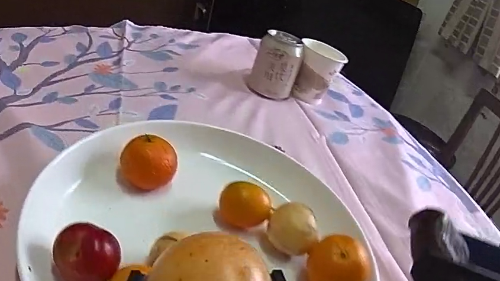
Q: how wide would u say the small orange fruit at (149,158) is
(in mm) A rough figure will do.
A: About 44 mm
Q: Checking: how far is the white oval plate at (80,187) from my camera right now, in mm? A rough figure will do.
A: About 264 mm
